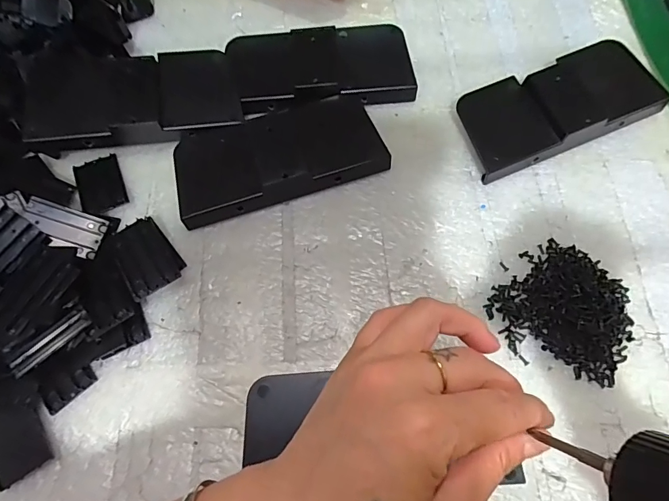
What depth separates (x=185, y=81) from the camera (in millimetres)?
355

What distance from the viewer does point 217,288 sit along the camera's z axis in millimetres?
320

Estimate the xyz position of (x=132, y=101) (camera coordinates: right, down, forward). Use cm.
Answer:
(-15.7, -11.5, 33.3)

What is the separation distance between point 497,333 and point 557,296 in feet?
0.16

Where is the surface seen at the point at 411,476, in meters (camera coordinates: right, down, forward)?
(0.027, 0.079, 0.149)

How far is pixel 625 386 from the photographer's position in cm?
28.5

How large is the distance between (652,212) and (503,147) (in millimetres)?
123

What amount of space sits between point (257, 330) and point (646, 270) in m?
0.28

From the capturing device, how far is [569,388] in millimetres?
287

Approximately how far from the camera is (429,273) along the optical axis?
318 millimetres

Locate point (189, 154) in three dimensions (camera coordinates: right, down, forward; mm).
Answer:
(-116, -76, 341)

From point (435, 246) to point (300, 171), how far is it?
117 millimetres

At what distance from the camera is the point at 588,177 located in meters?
0.34

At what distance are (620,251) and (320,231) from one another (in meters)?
0.22

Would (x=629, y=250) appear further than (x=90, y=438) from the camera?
Yes

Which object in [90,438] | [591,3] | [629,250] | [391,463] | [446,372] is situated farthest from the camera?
[591,3]

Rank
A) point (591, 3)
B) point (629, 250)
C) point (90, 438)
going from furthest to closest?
point (591, 3) > point (629, 250) > point (90, 438)

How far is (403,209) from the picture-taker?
338 millimetres

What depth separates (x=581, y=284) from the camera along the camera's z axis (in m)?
0.30

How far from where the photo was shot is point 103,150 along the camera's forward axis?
362 millimetres

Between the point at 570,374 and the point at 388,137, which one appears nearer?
the point at 570,374

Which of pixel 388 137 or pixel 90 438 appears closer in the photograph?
pixel 90 438

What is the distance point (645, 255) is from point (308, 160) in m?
0.26
